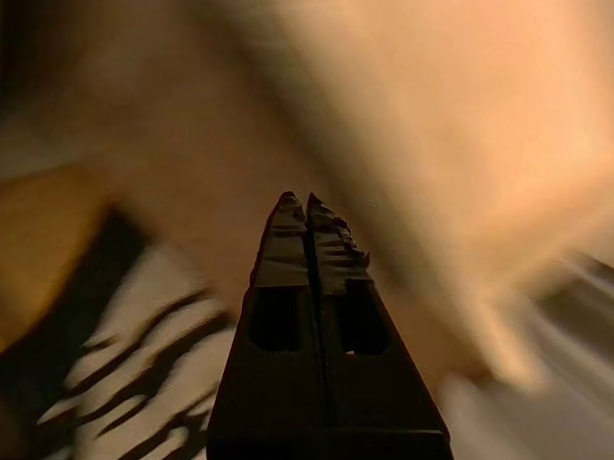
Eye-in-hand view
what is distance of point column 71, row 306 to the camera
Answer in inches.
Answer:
It's 23.9 inches away.
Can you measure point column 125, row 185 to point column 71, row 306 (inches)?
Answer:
Roughly 7.6 inches in a straight line.
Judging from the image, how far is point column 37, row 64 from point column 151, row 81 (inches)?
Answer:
My estimate is 5.2 inches.
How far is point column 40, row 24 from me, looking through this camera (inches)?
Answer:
I'd say 19.2 inches.
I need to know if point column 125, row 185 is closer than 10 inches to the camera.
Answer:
No.
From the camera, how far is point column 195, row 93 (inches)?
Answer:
Point column 195, row 93 sits about 22.5 inches away.
